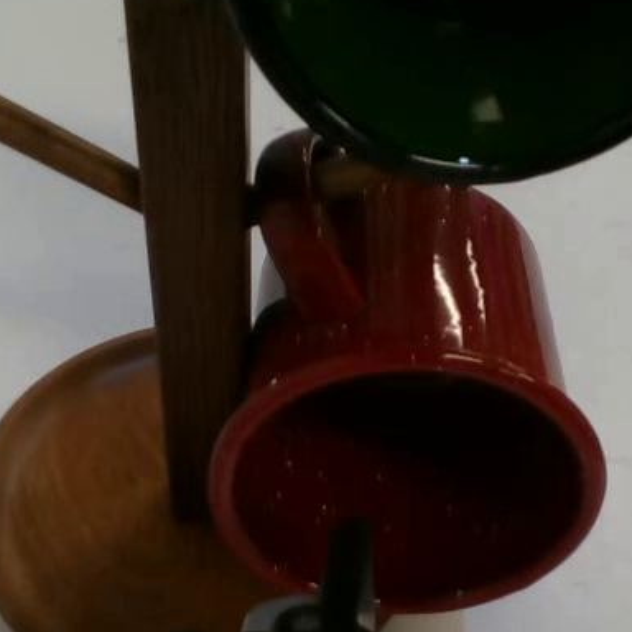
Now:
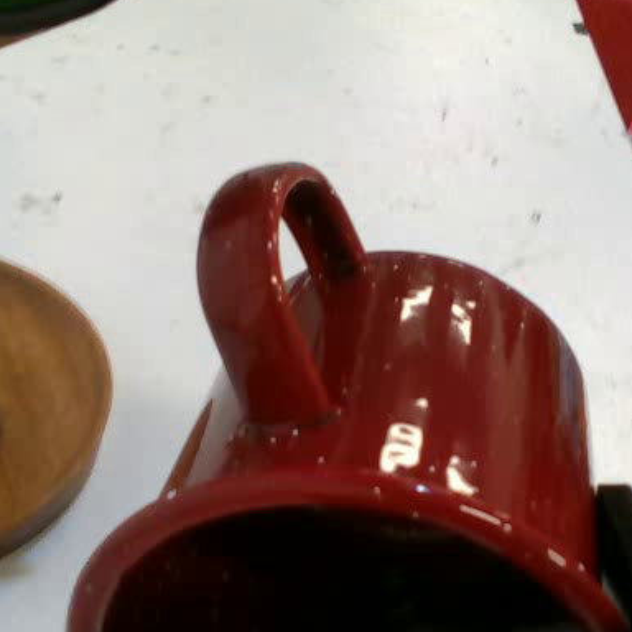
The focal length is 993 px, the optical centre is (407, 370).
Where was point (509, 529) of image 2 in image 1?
moved
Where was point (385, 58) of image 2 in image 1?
out of view
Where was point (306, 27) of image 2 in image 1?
hidden
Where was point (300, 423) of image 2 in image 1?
moved
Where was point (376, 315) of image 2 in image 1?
moved
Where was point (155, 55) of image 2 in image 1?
hidden
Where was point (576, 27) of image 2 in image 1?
out of view
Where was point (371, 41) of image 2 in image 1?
out of view
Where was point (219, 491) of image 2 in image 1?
moved
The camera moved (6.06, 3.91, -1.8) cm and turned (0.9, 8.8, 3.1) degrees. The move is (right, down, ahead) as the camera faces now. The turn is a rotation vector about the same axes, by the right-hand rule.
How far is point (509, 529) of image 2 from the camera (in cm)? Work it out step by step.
Same point in image 1: it moved, so can't triangulate
Depth ≈ 13.1 cm
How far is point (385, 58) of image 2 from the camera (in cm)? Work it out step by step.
Same point in image 1: out of view, so can't triangulate
Depth ≈ 58.8 cm
